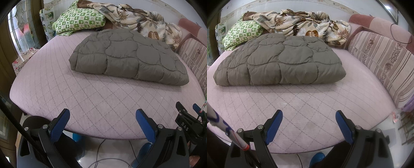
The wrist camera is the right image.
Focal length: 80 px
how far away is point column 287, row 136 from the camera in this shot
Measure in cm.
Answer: 15.0
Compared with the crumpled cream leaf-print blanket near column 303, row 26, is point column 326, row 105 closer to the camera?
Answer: yes
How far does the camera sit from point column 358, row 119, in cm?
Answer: 20.1
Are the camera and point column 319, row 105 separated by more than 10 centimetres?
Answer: yes
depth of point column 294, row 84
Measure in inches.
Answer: 10.1
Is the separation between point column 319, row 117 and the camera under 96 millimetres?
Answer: no
